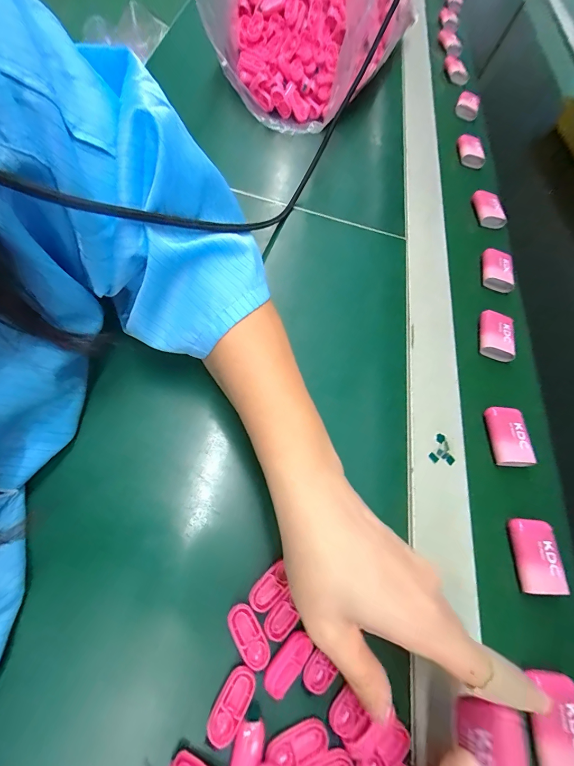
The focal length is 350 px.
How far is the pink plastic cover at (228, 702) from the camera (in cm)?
18.6
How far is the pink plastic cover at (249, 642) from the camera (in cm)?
20.1
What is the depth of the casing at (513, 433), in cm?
30.2
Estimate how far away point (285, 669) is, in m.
0.195
